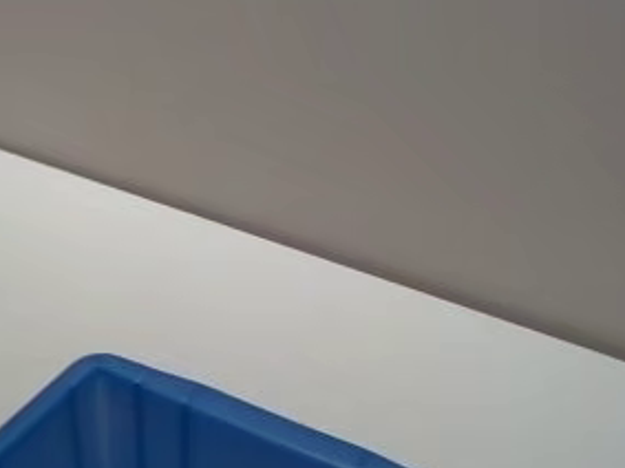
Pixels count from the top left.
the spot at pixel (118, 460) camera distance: 14.7 inches.
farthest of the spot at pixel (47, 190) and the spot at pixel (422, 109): The spot at pixel (47, 190).
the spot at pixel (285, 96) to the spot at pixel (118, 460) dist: 9.9 inches.
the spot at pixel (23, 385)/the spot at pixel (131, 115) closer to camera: The spot at pixel (23, 385).
